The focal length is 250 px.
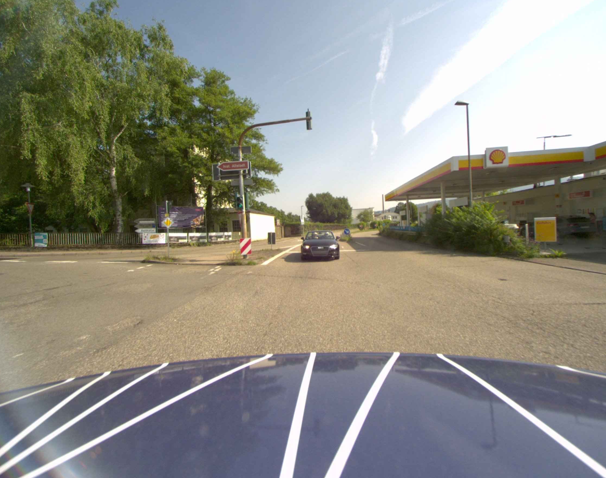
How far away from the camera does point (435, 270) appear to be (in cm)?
891

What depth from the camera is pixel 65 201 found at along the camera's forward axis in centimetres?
1668

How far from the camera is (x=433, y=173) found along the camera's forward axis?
17059mm

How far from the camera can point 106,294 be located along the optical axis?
6798mm

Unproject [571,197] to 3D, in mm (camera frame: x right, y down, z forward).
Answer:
(19895, -3086, 17248)

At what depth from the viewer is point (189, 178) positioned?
17.9 meters

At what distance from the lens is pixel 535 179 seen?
18.0 metres

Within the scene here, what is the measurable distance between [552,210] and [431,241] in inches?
480

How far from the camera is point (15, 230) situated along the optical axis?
21.4 meters

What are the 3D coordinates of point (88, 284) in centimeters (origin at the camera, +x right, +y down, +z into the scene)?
(-658, 138, 796)

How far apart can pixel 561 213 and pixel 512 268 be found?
15614mm

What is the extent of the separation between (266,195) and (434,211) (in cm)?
4201

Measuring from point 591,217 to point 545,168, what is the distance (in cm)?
575

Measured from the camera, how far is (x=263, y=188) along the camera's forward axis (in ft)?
65.6

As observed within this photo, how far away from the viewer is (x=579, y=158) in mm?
13200

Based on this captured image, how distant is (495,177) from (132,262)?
23523 mm

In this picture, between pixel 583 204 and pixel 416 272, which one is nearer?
pixel 416 272

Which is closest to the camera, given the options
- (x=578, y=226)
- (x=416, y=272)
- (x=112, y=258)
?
(x=416, y=272)

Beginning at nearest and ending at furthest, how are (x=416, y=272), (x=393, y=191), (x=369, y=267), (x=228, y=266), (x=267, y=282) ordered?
(x=267, y=282), (x=416, y=272), (x=369, y=267), (x=228, y=266), (x=393, y=191)

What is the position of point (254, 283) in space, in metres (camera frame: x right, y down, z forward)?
(-1.46, 1.36, 7.68)

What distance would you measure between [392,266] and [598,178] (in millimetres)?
19281

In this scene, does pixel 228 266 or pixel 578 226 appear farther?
pixel 578 226

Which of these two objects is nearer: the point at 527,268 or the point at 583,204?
the point at 527,268
